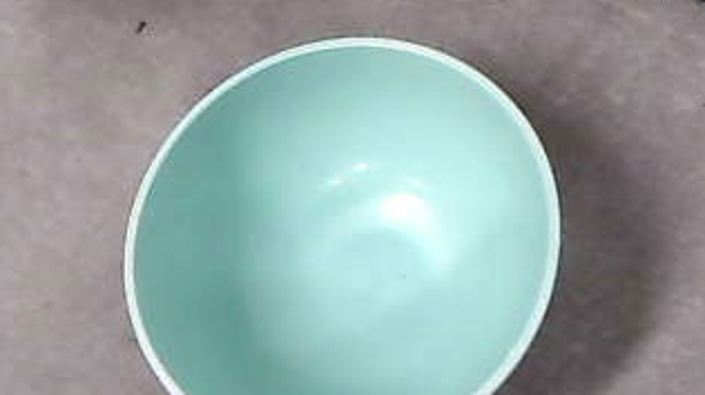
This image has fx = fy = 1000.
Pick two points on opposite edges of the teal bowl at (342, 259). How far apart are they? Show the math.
Real size ≈ 12.1 cm
Edges: (126, 249), (556, 249)
Size in pixels = 556 - 126 = 430 px
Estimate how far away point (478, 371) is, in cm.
27.8
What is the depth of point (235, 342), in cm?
31.2
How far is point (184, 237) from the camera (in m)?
0.311
